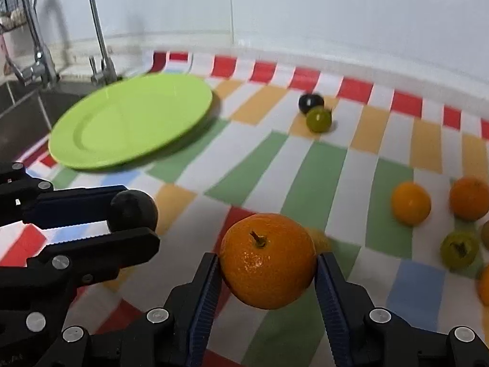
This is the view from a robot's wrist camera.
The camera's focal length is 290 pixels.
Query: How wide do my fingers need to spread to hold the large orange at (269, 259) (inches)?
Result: About 1.5 in.
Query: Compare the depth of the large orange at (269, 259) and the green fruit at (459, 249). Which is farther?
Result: The green fruit, by depth.
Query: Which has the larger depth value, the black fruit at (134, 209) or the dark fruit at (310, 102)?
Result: The dark fruit is farther.
